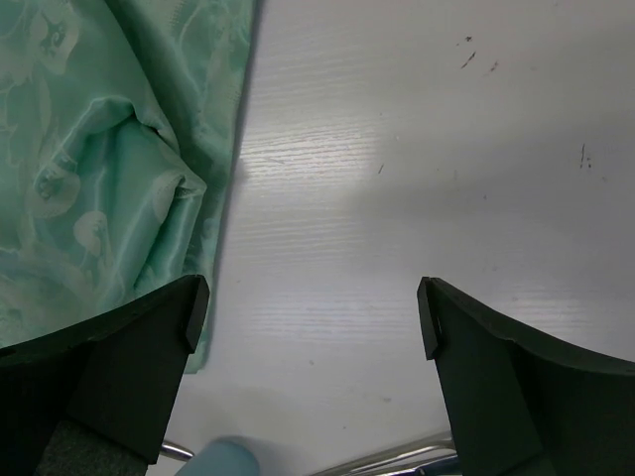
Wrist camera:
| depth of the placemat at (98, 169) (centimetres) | 28 |
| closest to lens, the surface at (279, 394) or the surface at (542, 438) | surface at (542, 438) |
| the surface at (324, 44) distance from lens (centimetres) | 24 |
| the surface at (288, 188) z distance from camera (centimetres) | 27 |
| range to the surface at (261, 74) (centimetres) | 25 |
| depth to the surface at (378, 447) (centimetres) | 31 |
